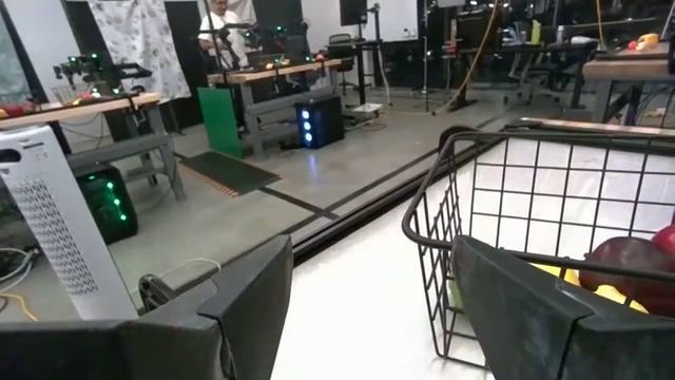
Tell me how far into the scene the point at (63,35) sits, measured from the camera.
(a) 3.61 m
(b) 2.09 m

a

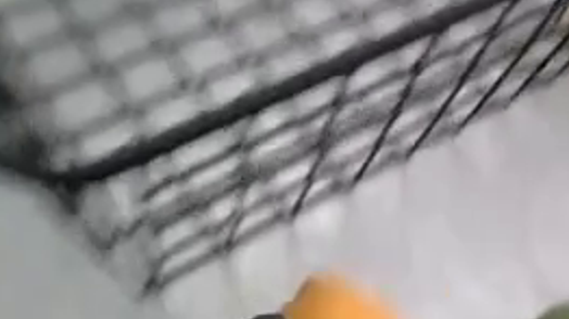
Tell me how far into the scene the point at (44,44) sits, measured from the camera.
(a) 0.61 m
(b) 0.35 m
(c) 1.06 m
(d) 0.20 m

b

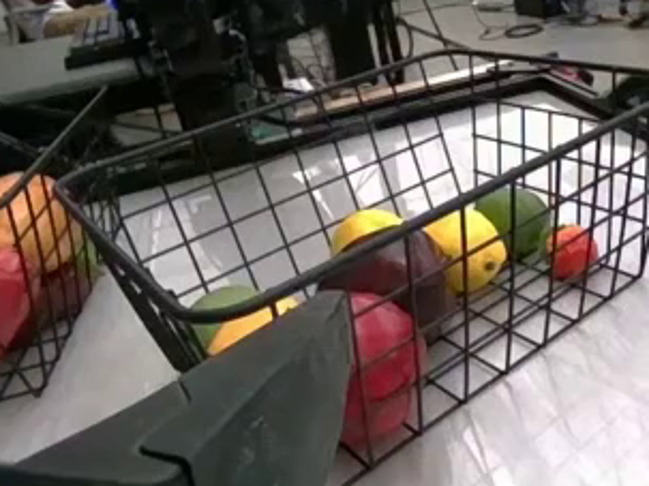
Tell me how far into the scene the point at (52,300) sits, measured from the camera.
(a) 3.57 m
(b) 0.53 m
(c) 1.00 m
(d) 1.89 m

b

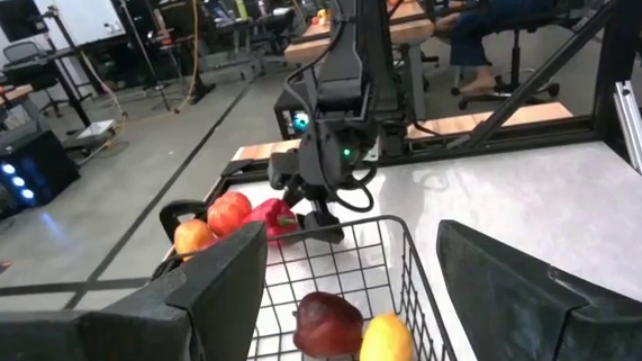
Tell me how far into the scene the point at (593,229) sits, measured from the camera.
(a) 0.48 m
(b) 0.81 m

a

